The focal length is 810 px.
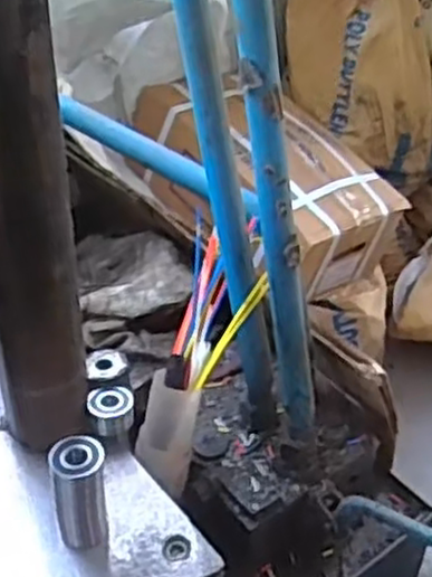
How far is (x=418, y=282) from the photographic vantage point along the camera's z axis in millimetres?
1356

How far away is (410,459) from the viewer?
1.186m

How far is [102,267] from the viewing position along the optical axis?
1.016 m

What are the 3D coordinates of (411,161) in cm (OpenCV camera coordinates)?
(33.2, -21.5, 135.5)

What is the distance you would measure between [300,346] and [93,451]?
0.652ft

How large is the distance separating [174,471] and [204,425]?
0.078 metres

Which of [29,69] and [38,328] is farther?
[38,328]

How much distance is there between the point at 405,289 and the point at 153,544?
890 mm

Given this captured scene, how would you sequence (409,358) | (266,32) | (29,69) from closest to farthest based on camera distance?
1. (29,69)
2. (266,32)
3. (409,358)

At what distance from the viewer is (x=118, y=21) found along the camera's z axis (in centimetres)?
115.6

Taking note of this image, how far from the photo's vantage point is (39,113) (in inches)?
18.81

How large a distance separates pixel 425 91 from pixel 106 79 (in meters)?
0.533

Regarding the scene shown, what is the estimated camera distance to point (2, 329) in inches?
22.43

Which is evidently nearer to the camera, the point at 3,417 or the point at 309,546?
the point at 3,417

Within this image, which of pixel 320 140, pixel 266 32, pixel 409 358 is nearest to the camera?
pixel 266 32

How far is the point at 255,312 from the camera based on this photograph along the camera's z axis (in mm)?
714

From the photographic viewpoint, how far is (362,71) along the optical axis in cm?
128.6

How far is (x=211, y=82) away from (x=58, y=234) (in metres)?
0.166

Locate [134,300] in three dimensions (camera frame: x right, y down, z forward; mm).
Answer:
(-84, 12, 847)

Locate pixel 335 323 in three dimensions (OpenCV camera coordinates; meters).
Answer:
(0.177, 0.052, 1.184)

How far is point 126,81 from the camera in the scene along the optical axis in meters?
1.204

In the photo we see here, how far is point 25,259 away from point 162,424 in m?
0.229

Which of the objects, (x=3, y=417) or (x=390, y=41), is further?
(x=390, y=41)
